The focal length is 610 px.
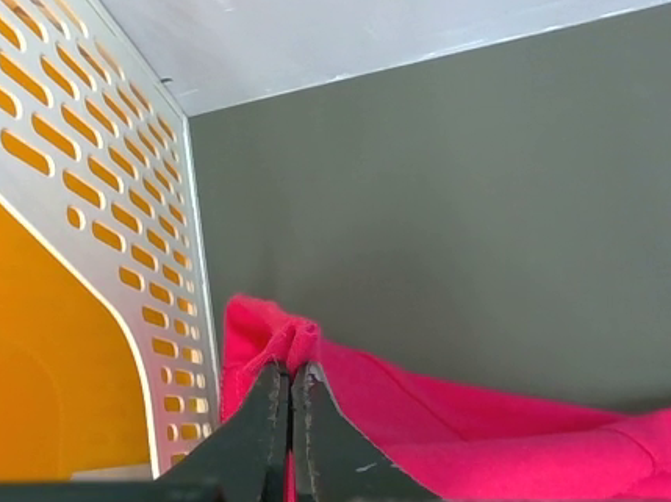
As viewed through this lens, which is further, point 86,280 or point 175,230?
point 175,230

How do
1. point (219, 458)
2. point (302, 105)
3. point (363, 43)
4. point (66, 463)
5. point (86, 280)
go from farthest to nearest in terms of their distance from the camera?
1. point (302, 105)
2. point (363, 43)
3. point (66, 463)
4. point (86, 280)
5. point (219, 458)

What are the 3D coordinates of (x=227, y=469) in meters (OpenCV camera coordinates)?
(-0.015, 0.030, 0.081)

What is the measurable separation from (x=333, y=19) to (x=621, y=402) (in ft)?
0.749

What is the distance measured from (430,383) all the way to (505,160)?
12.3 cm

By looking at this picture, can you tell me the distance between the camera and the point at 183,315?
0.290 metres

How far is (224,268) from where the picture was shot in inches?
13.12

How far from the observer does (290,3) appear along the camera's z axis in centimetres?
28.9

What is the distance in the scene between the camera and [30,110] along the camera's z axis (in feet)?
0.609

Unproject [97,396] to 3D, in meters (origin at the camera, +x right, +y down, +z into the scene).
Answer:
(-0.102, 0.062, 0.251)

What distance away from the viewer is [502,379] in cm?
30.0

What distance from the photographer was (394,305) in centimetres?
31.6

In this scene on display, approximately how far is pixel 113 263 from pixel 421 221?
6.51 inches

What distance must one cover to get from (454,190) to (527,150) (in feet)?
0.139

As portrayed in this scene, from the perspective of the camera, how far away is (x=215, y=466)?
0.267 feet

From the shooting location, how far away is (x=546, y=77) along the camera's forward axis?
338 mm

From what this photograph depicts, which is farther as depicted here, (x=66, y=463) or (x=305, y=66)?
(x=305, y=66)

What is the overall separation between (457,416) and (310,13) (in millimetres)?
203

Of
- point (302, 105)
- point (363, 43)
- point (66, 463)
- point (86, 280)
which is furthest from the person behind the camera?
point (302, 105)

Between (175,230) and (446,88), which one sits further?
(446,88)

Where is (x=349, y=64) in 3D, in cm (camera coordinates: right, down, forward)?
(0.7, -10.1, 34.3)

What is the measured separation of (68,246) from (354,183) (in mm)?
176

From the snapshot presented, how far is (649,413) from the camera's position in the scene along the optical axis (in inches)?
11.05
